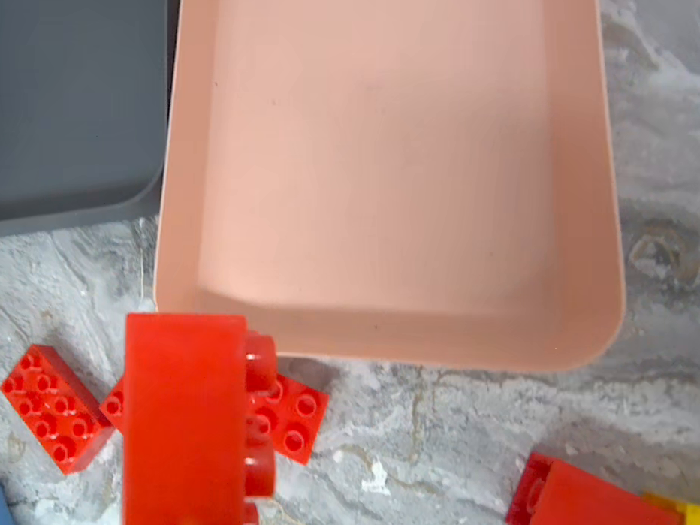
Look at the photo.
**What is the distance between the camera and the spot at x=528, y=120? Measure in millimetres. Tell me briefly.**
The depth of the spot at x=528, y=120 is 276 mm.

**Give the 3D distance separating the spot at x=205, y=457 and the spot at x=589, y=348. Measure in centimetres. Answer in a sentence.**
In the real scene, the spot at x=205, y=457 and the spot at x=589, y=348 are separated by 17.9 cm, point to point.

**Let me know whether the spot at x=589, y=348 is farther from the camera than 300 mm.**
nope

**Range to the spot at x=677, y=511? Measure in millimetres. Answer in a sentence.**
Measured from the camera, the spot at x=677, y=511 is 220 mm away.

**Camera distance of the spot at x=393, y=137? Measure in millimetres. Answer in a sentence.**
The camera sees the spot at x=393, y=137 at a depth of 276 mm.

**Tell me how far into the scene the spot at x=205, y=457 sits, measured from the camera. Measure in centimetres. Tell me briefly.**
The depth of the spot at x=205, y=457 is 7.4 cm.

